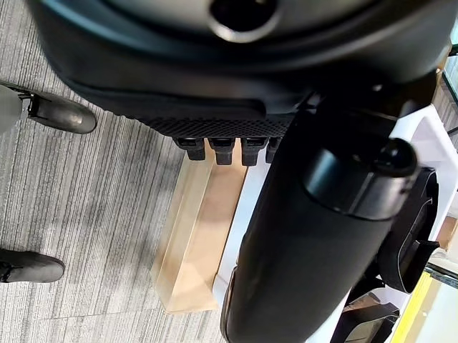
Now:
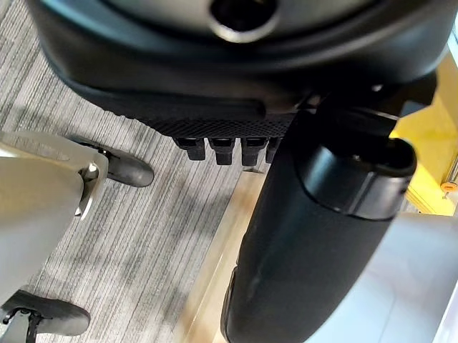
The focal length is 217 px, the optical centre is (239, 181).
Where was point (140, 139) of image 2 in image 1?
hidden
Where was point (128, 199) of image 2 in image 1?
[74, 147]
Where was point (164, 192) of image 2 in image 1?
[114, 138]
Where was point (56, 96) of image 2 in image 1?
out of view
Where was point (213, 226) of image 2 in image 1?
[175, 171]
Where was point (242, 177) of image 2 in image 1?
hidden
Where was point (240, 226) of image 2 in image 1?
[198, 167]
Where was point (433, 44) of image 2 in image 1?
on the gripper
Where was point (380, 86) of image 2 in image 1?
on the gripper
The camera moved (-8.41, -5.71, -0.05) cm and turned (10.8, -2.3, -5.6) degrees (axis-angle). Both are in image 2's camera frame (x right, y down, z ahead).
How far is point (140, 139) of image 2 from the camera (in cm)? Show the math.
In image 1: hidden, so can't triangulate
Depth ≈ 50.5 cm
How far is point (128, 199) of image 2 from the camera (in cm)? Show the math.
In image 1: (74, 147)
Lens distortion: small
Corrected for the turn = (74, 147) rotated by (-10.8, 2.3, 5.6) degrees = (92, 174)
Parallax in x = 92 - 128 = -36 px
Pixels from centre = 92 - 239 = -147 px
Depth = (focal length * move right - pixels from centre * move ahead) / parallax = (217 * (-8.41) - (-147) * (-0.05)) / (-36) = (-1824.97 - 7.35) / (-36) = -1832.32 / (-36) = 50.9 cm
